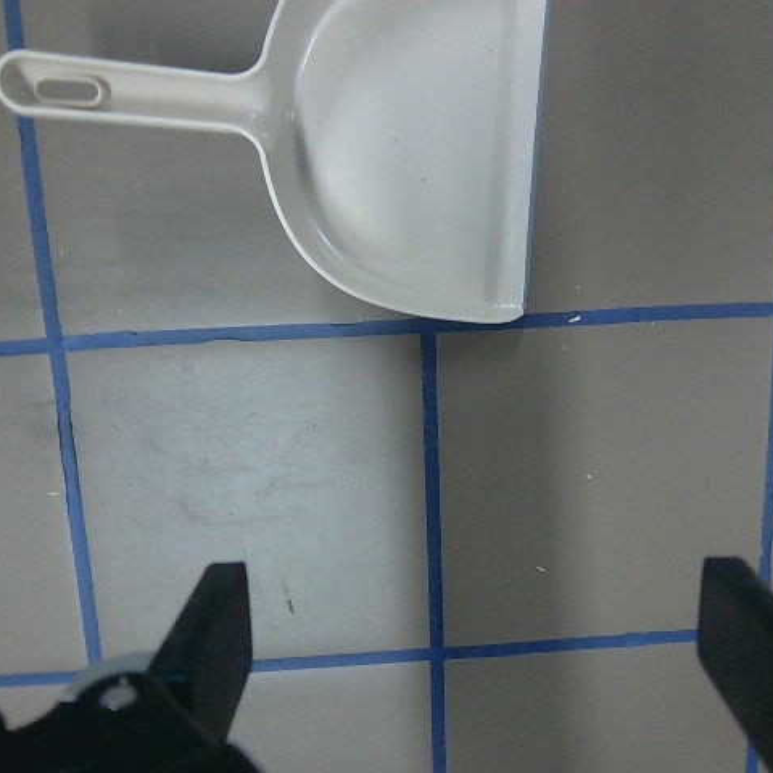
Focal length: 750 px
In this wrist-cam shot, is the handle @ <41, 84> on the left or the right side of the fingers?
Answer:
left
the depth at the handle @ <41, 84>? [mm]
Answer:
375
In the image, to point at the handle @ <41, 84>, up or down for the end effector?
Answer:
up
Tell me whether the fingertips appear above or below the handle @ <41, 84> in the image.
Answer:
below
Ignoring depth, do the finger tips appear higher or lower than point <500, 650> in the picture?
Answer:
higher
